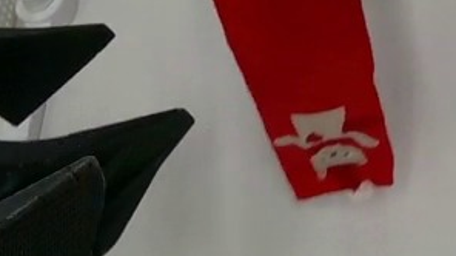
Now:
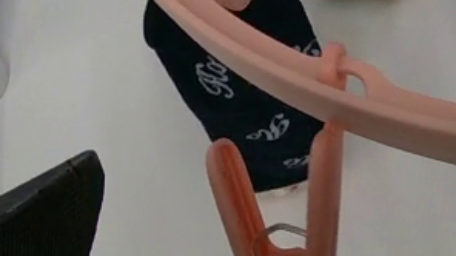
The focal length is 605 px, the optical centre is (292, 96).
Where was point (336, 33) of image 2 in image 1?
hidden
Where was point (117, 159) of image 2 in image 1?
hidden
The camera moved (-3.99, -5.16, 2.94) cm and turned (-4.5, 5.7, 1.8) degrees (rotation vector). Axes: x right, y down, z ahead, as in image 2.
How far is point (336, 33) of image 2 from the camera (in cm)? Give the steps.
Match in image 1: hidden, so can't triangulate
Depth by eye ≈ 50.8 cm
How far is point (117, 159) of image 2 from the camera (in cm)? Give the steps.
Match in image 1: hidden, so can't triangulate
Depth by eye ≈ 50.2 cm
